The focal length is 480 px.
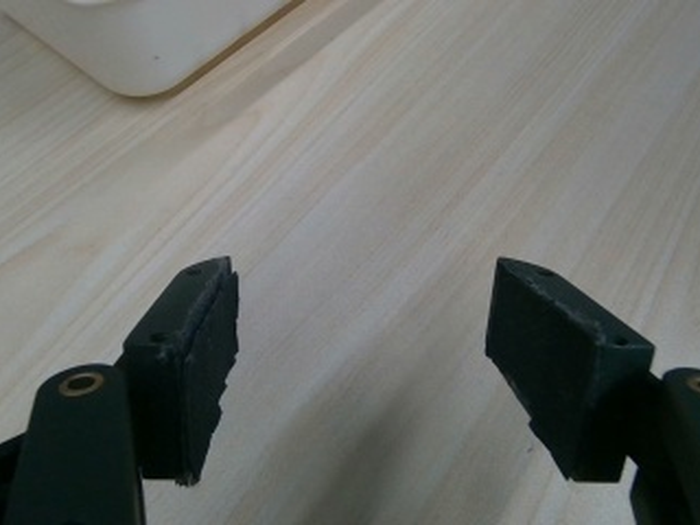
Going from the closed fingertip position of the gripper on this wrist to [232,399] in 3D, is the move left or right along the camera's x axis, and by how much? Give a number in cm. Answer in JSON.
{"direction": "left", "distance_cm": 3.8}

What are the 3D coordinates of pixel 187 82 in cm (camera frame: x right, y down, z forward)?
(-7.0, -7.8, 19.9)

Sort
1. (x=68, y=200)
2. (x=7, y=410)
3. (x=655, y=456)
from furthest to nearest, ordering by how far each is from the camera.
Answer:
(x=68, y=200) → (x=7, y=410) → (x=655, y=456)

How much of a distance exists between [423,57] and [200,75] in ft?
0.317

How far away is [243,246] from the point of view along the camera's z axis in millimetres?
161

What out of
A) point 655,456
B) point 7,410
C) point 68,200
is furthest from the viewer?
point 68,200

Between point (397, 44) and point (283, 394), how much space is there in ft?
0.516

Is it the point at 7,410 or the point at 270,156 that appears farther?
the point at 270,156

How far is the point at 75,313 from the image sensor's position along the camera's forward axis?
149 millimetres

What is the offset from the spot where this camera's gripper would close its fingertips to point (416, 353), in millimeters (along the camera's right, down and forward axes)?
(16, 21, 31)

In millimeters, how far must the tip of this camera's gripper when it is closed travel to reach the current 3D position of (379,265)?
45

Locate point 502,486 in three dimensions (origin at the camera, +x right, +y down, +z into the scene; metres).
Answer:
(0.040, 0.059, 0.126)

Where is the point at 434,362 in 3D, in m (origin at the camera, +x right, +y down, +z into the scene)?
(0.025, 0.029, 0.142)

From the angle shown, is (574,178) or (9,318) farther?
(574,178)

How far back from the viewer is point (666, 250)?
160mm

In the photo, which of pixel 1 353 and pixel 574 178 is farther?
pixel 574 178

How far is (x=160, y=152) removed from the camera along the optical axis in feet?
0.594

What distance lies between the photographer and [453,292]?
15.3cm

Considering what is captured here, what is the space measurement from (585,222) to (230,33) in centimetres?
15.6

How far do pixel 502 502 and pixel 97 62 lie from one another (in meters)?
0.203

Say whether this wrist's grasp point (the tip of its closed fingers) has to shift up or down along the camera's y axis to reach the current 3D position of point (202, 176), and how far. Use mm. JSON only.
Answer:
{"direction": "up", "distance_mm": 39}

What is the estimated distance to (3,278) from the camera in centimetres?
15.5

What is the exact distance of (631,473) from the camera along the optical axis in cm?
10.7

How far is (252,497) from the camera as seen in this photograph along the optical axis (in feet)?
0.409

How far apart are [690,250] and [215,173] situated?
0.164 meters

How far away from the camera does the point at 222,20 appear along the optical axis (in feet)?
0.612

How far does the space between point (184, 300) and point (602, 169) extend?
0.158 meters
